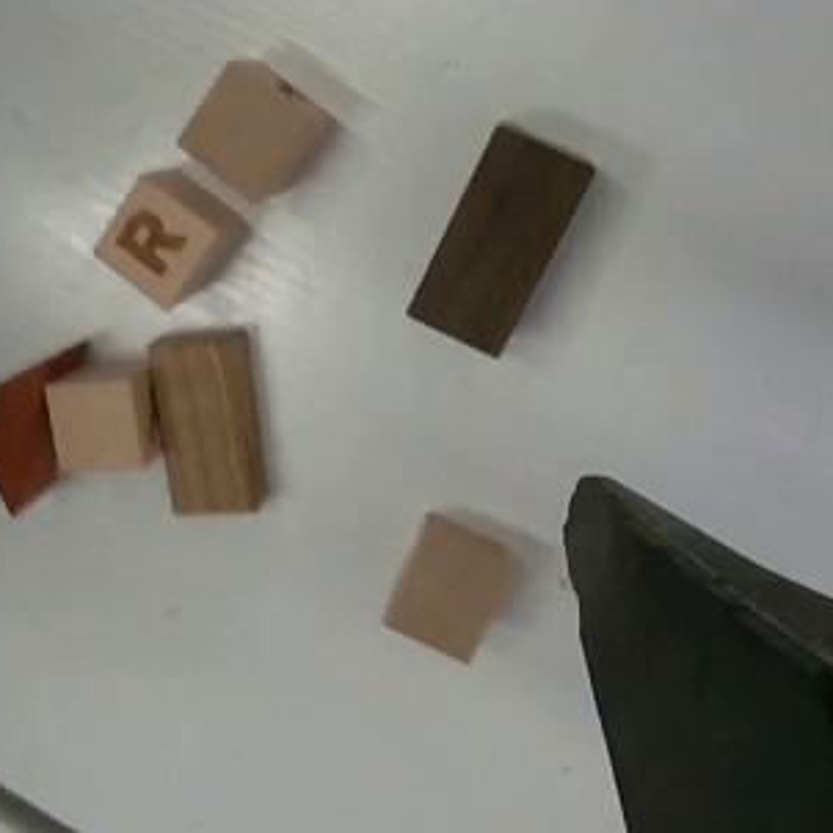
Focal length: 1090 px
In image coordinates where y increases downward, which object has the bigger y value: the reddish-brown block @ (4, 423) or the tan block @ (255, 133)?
The reddish-brown block.
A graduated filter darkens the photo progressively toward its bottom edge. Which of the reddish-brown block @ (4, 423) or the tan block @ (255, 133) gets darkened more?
The reddish-brown block.
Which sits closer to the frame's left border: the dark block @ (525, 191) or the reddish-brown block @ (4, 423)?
The reddish-brown block.
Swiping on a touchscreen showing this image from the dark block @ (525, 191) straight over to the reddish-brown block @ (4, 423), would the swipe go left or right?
Left.
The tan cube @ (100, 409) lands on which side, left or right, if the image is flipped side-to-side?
Right.
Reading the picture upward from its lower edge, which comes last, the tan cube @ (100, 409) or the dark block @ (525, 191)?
The dark block.
